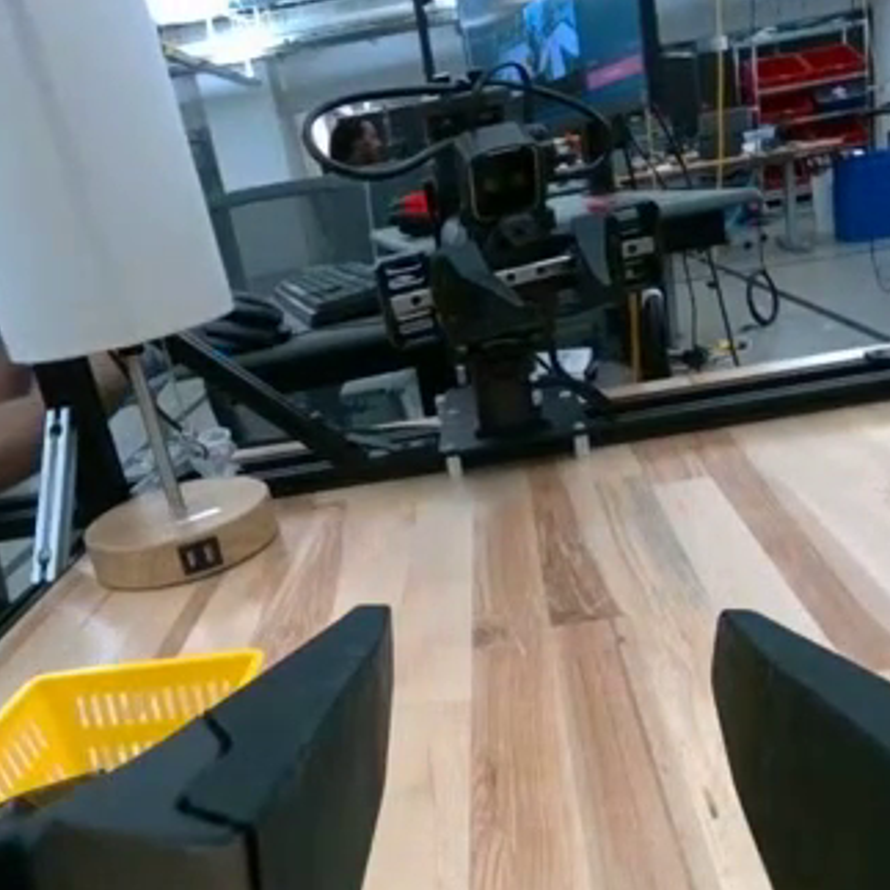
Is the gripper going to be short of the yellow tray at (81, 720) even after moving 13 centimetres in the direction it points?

Yes

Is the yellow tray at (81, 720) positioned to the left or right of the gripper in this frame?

left

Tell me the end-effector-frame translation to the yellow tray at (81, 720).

Left by 18.9 centimetres, down by 18.4 centimetres and forward by 24.9 centimetres

